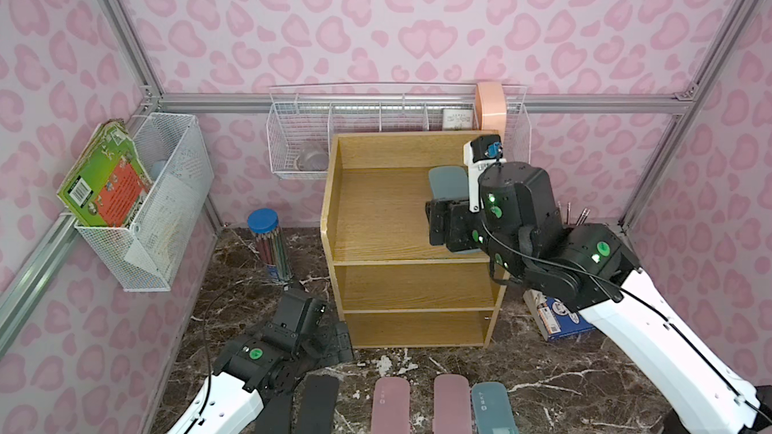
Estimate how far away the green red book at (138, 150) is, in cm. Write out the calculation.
Real size ≈ 13.0 cm
Endpoints: (124, 120), (153, 181)
Apparent size = √((153 - 124)² + (181 - 120)²) = 68 px
Focal length ≈ 430 px
Depth = focal length × real size / apparent size = 430 × 13.0 / 68 = 82.2 cm
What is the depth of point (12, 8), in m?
0.631
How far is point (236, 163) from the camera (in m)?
1.118
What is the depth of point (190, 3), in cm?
83.3
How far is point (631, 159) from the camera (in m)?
1.119
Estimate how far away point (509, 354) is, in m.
0.972
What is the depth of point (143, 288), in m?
0.816
